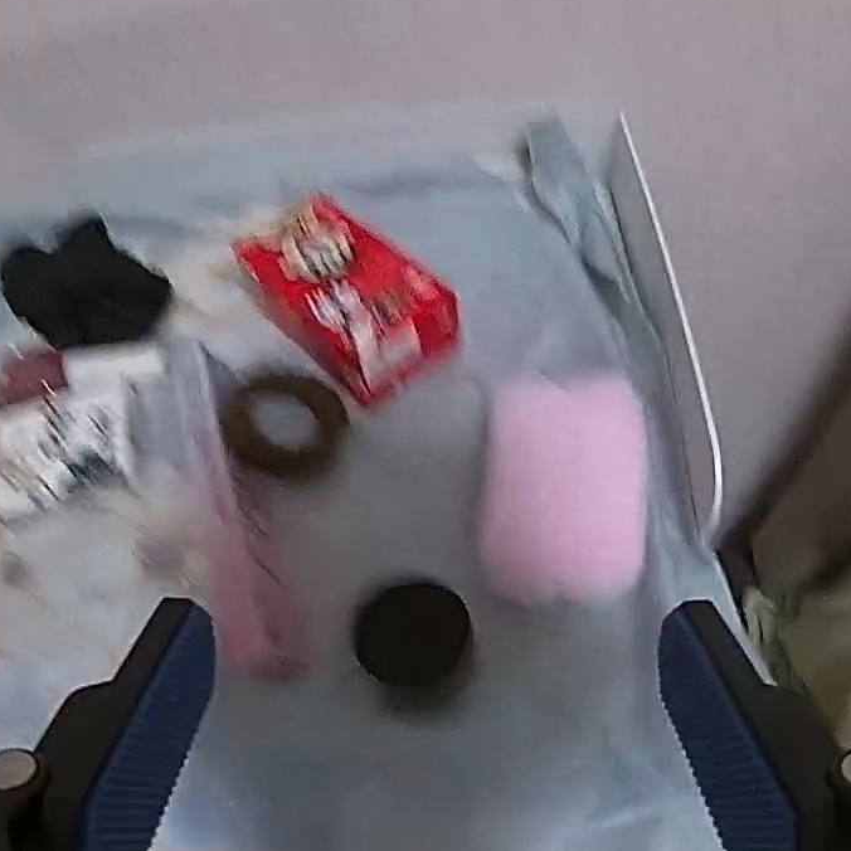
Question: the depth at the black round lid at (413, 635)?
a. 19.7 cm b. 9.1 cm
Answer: a

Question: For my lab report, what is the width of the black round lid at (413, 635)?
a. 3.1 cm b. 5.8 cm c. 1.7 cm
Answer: a

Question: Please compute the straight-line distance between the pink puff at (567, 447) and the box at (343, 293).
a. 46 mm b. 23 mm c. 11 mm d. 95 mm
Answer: d

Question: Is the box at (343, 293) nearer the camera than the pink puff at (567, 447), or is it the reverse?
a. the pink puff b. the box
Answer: a

